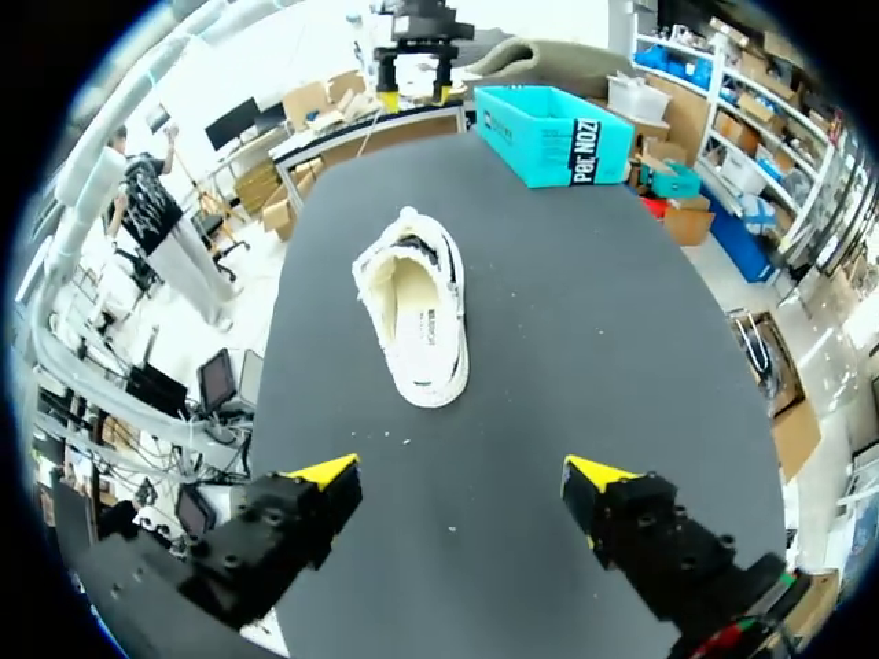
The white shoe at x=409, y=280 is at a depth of 312 millimeters.
